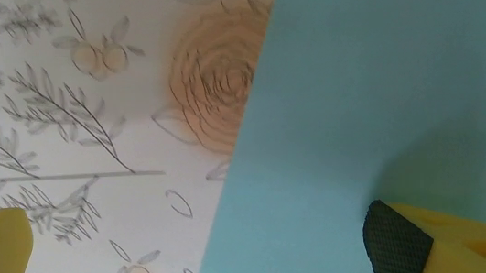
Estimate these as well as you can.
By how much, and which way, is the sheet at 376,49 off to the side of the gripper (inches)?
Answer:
For the sheet at 376,49: 1.7 in right.
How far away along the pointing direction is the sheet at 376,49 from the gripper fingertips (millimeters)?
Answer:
Still 15 mm.
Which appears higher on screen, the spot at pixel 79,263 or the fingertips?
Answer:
The fingertips are higher in the picture.
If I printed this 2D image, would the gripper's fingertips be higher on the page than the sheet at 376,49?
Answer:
No.
